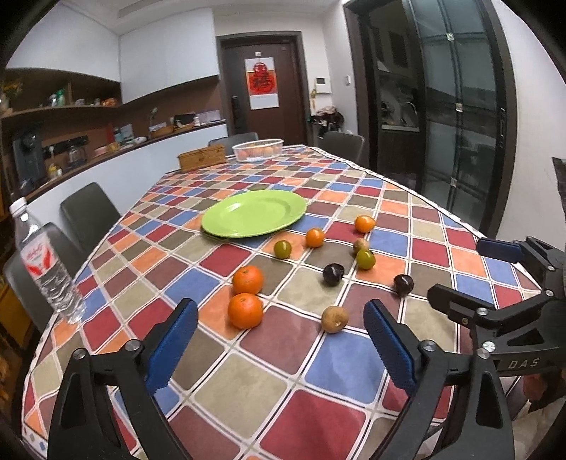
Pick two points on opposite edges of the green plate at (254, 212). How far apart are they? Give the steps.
Real size ≈ 21.8 cm
Edges: (201, 218), (306, 209)
Size in the image = √((306 − 201)² + (218 − 209)²) = 105 px
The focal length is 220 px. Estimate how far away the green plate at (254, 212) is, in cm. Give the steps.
Depth = focal length × real size ÷ size in the image = 220 × 21.8 ÷ 105 = 45.7 cm
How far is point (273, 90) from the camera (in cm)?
213.2
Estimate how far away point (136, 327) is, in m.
0.228
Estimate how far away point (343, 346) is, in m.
0.192
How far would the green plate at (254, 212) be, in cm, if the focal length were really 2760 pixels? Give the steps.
Depth = focal length × real size ÷ size in the image = 2760 × 21.8 ÷ 105 = 573.0 cm
